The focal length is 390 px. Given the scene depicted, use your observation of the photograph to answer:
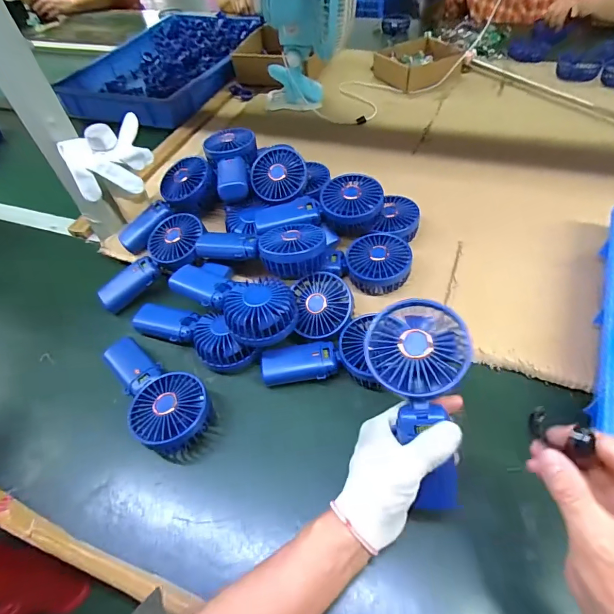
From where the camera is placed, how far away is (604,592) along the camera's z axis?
0.783 ft

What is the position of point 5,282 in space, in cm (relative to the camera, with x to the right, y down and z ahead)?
(-50.1, -4.1, 65.3)

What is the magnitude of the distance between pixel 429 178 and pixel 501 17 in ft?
3.277

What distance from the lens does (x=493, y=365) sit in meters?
0.473

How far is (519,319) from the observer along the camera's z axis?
50.0cm

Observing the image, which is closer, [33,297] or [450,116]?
[33,297]

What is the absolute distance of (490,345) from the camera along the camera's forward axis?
1.573ft

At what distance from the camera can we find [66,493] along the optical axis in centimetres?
44.9

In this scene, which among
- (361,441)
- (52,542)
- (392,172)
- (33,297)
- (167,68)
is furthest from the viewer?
(167,68)

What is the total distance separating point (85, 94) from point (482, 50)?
101.1 centimetres

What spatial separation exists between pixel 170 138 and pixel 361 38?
0.797 metres

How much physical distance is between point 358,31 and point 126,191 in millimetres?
1077

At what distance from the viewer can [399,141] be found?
78.8cm

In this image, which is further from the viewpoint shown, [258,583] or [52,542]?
[52,542]

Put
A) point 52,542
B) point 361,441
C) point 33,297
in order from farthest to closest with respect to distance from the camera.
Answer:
1. point 33,297
2. point 52,542
3. point 361,441

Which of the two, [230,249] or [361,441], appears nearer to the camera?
[361,441]

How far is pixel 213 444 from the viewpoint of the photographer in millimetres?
467

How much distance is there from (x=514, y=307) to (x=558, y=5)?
1044 mm

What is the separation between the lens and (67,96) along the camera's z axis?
943 millimetres

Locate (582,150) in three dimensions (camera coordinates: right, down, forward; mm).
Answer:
(509, -289, 726)

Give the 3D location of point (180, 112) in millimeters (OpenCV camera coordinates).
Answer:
(-292, -451, 908)

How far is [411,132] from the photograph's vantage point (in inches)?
31.39

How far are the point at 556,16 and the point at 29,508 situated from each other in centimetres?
152.8
